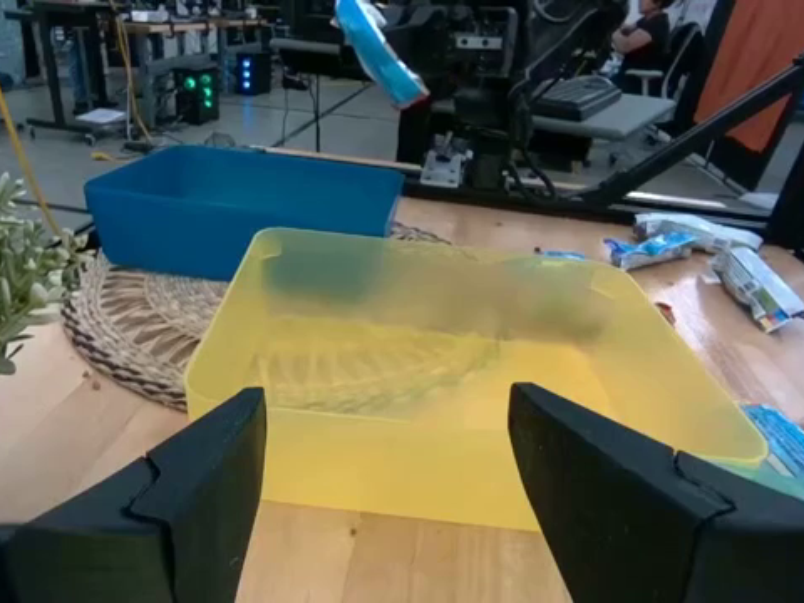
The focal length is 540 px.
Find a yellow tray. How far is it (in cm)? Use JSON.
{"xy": [387, 332], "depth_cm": 41.2}
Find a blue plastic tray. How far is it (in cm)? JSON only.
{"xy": [183, 206], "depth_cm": 42.9}
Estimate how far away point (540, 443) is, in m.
0.092
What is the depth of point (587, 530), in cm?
7.9
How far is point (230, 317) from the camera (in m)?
0.308
